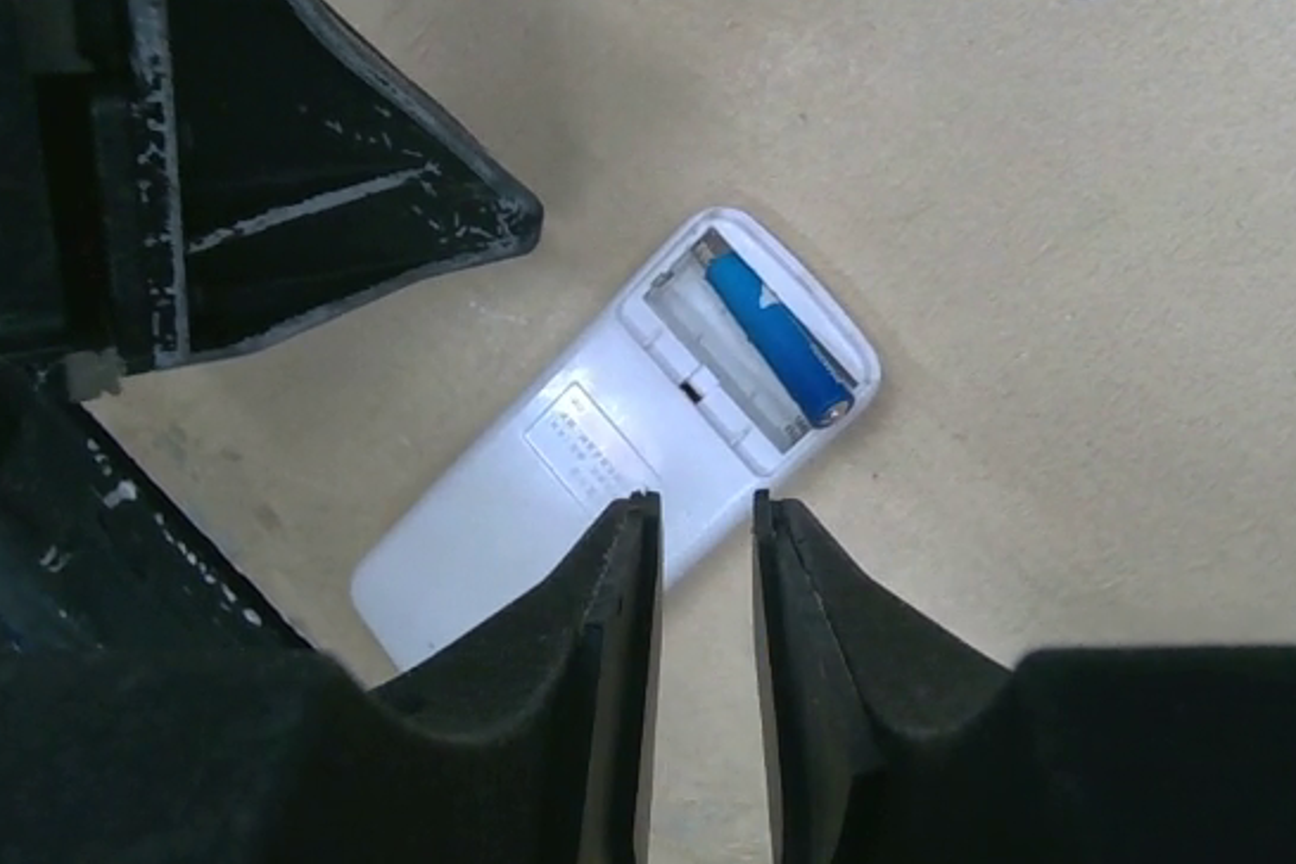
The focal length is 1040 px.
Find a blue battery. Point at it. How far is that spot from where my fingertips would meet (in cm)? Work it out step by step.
Where the fingertips would meet: at (708, 503), depth: about 14.8 cm
Blue battery: at (767, 324), depth: about 21.1 cm
Ahead = object depth - fingertip depth = 21.1 - 14.8 = 6.3 cm
Right of the fingertips: about 1.1 cm
Down from the fingertips: about -2.5 cm
Total distance = sqrt(ahead^2 + right^2 + down^2) = sqrt(6.3^2 + 1.1^2 + (-2.5)^2) = 6.9 cm
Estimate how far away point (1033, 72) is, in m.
0.210
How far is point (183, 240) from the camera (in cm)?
15.9
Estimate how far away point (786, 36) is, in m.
0.225
